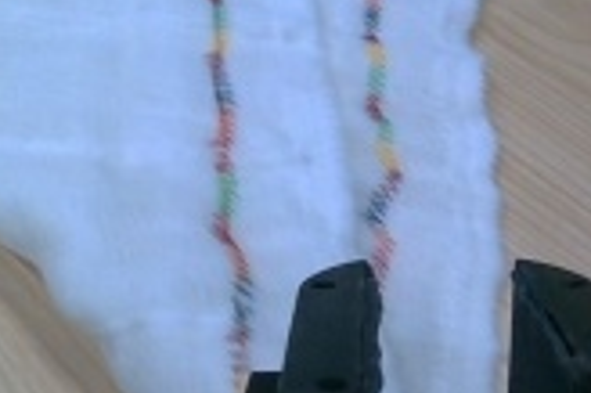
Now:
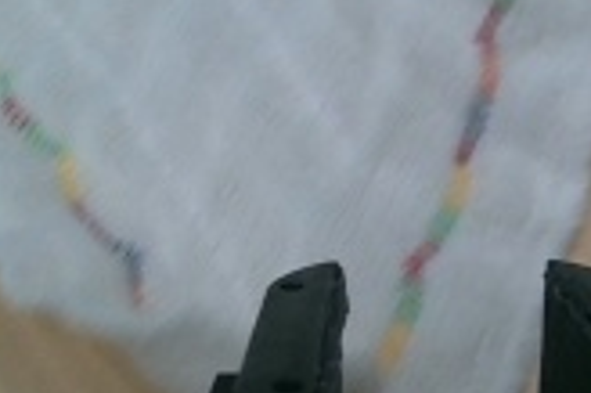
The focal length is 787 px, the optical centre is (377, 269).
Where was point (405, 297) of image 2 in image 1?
out of view
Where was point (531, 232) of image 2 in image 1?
out of view
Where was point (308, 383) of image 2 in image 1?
on the gripper
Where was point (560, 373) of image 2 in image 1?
on the gripper
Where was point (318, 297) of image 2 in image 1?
on the gripper
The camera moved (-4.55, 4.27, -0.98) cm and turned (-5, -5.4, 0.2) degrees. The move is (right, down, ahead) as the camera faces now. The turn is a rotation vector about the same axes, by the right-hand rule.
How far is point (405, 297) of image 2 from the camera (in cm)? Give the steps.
In image 1: out of view, so can't triangulate
Depth by eye ≈ 15.9 cm
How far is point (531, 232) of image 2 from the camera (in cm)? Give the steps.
In image 1: out of view, so can't triangulate
Depth by eye ≈ 16.7 cm
